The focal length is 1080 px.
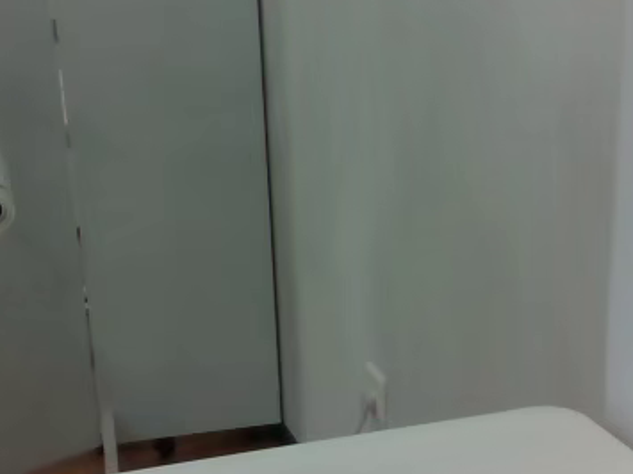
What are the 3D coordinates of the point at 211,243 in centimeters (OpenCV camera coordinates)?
(-19.5, 1.2, 198.8)

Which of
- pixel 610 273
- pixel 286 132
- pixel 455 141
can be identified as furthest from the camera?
pixel 286 132

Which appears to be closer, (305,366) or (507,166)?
(507,166)

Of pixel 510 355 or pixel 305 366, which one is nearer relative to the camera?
pixel 510 355

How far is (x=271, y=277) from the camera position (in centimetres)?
202.5

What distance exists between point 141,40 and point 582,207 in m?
1.09

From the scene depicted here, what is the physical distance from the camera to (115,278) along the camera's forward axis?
6.505 ft

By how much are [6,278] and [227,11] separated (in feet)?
2.05

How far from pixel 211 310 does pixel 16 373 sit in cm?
37.7

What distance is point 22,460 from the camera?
2.04m

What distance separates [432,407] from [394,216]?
0.25 metres

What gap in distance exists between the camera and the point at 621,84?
0.70 m

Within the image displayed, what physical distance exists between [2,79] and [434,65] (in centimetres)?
91.0

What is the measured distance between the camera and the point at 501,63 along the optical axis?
1.10m

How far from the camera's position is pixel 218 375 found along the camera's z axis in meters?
2.07

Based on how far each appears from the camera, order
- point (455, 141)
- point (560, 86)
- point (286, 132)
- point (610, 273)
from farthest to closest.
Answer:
1. point (286, 132)
2. point (455, 141)
3. point (560, 86)
4. point (610, 273)

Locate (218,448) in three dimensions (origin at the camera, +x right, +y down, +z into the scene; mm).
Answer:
(-193, 416, 2112)

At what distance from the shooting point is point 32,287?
195.9cm

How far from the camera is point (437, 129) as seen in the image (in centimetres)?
125.0

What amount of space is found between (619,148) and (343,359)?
1.01 metres

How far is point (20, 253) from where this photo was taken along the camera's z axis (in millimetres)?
1938

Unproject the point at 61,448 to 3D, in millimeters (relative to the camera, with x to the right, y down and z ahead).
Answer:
(-487, 404, 2050)
